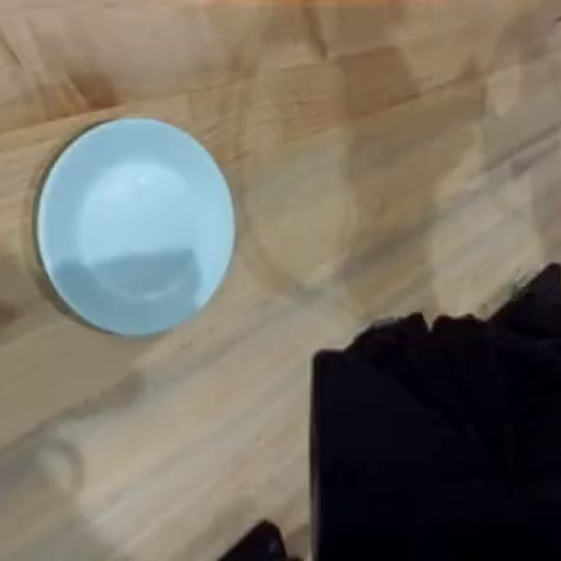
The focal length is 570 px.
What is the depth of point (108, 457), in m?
0.31
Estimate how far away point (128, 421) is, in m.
0.32
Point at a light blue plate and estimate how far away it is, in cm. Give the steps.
Location: (137, 226)
Edges: (134, 119), (134, 335)
Apparent size = 335 - 119 = 216 px
Physical size: about 11.4 cm
Depth = focal length * physical size / apparent size = 570 * 11.4 / 216 = 30.1 cm
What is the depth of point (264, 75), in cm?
35.8
